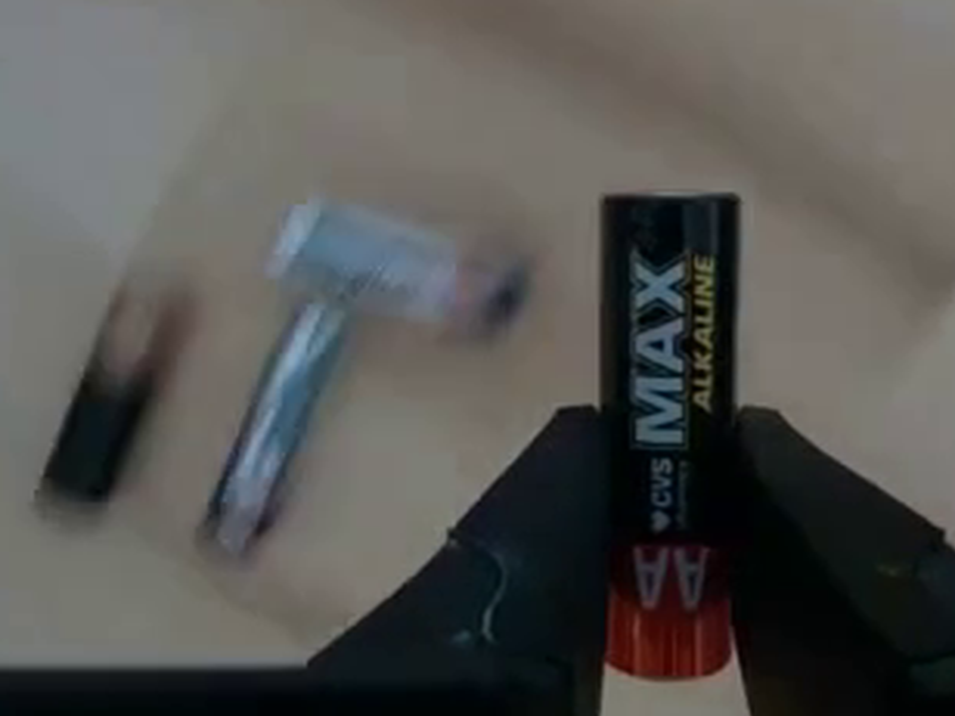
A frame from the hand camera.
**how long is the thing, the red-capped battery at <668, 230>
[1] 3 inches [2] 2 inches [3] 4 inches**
[2]

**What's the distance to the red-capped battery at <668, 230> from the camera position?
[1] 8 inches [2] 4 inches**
[2]

